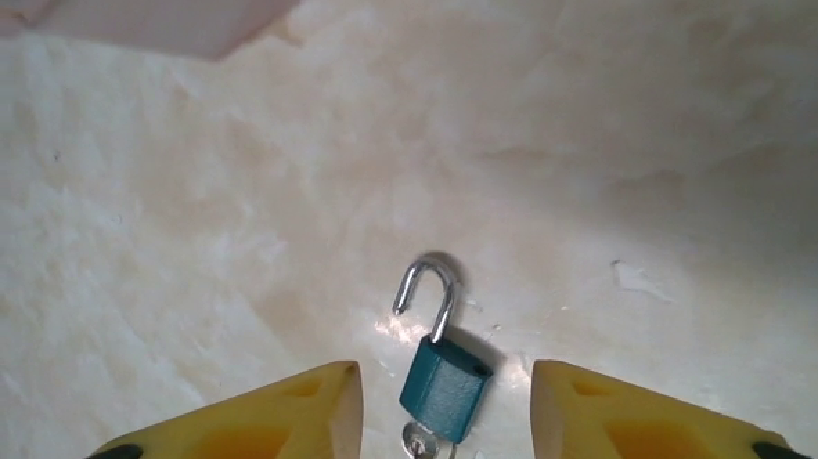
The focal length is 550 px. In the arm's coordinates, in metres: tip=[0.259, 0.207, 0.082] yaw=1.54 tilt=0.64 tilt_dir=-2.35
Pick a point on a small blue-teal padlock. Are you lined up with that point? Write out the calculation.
Small blue-teal padlock: pixel (446, 382)
Going straight down, the gripper lands at: (565, 298)
Error right in the image ≈ -0.033 m
Error up in the image ≈ -0.027 m
Image right, in the arm's axes = (cos(yaw), sin(yaw)) = (cos(1.54), sin(1.54)) = (0.031, 1.000)
Image up, in the arm's axes = (-sin(yaw), cos(yaw)) = (-1.000, 0.031)
Move = error right × image right + error up × image up = -0.033 × (0.031, 1.000) + (-0.027) × (-1.000, 0.031) = (0.026, -0.034) m
New position = tip + move = (0.259, 0.207) + (0.026, -0.034) = (0.285, 0.173) m
Distance to move = √(0.026² + (-0.034)²) = 0.043 m
Lined up (within 0.02 m)? 0.043 ≥ 0.02, so no
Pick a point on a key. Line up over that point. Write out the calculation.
Key: pixel (428, 448)
Going straight down, the gripper lands at: (565, 298)
Error right in the image ≈ -0.045 m
Error up in the image ≈ -0.055 m
Image right, in the arm's axes = (cos(yaw), sin(yaw)) = (cos(1.54), sin(1.54)) = (0.031, 1.000)
Image up, in the arm's axes = (-sin(yaw), cos(yaw)) = (-1.000, 0.031)
Move = error right × image right + error up × image up = -0.045 × (0.031, 1.000) + (-0.055) × (-1.000, 0.031) = (0.054, -0.047) m
New position = tip + move = (0.259, 0.207) + (0.054, -0.047) = (0.313, 0.160) m
Distance to move = √(0.054² + (-0.047)²) = 0.072 m
Lined up already (within 0.02 m)? 0.072 ≥ 0.02, so no
